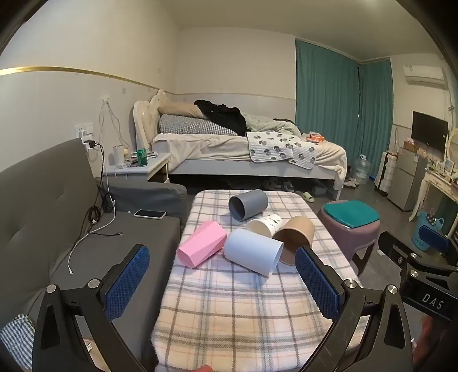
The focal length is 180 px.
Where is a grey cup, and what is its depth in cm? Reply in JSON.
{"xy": [248, 204], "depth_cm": 46.2}
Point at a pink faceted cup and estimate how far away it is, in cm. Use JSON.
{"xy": [200, 247], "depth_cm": 31.9}
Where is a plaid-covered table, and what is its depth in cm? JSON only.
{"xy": [229, 309], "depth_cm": 24.4}
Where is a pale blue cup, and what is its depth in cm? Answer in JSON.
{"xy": [253, 251], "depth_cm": 29.5}
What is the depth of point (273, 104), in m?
2.645
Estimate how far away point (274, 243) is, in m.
0.296
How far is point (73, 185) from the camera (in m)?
0.613
